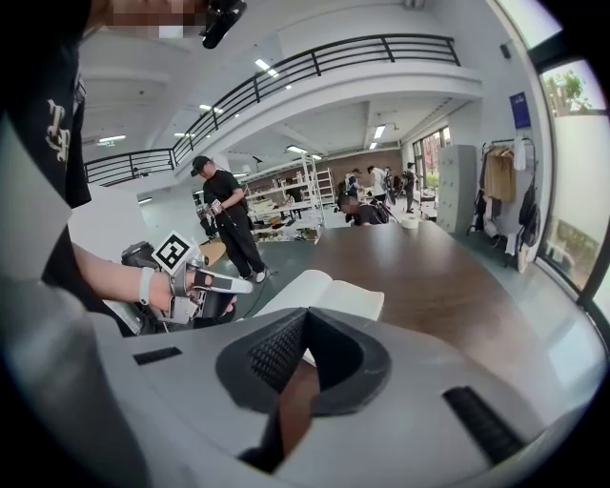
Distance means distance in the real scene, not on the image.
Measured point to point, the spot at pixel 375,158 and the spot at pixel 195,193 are 8.19 meters apart.
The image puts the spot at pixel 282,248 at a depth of 2.99 meters.
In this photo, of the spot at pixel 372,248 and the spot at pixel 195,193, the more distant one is the spot at pixel 195,193.
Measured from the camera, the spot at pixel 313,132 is 3.66 meters away.
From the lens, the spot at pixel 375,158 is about 5.19 meters away.
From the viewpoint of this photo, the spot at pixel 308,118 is 2.80 meters away.
